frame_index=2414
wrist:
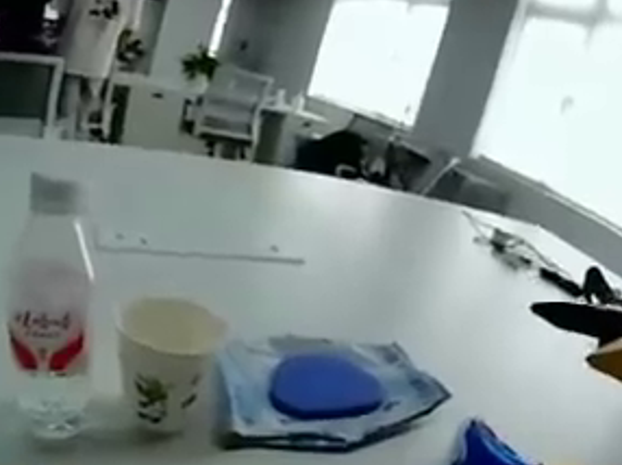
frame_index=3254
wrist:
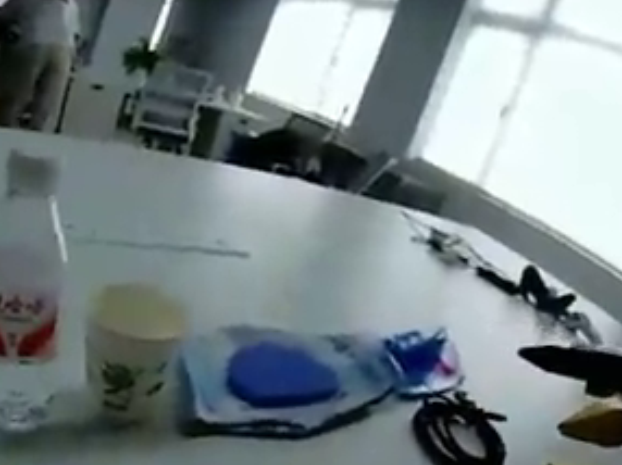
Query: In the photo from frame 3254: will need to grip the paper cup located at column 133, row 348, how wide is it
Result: approximately 5.9 cm
